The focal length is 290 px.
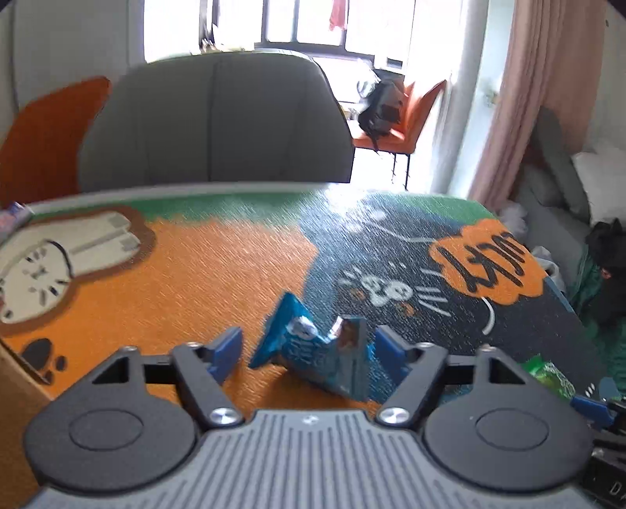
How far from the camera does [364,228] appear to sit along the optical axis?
0.26m

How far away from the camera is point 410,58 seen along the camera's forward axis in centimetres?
169.9

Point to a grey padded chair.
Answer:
[214,121]

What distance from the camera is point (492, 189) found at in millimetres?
1412

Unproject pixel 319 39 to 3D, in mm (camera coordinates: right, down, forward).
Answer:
(81, -2127, 2192)

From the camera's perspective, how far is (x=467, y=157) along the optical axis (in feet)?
4.74

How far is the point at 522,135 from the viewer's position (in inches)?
46.57

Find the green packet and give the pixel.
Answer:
(548,374)

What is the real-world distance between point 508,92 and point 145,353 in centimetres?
172.3

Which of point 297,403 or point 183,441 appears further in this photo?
point 297,403

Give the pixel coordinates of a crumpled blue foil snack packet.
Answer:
(313,349)

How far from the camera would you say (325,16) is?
2024 millimetres

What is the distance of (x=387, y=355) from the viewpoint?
11.8 centimetres

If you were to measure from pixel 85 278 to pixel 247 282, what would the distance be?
5.41 inches

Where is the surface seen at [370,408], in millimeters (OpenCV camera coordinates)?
(30, 75, 135)

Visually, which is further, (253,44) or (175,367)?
(253,44)

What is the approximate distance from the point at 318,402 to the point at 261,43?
2971 millimetres

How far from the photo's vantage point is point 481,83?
3.798 feet

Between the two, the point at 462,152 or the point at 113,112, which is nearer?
the point at 113,112

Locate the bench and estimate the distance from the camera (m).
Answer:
[187,274], 0.199 m

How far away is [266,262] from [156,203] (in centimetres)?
15.3
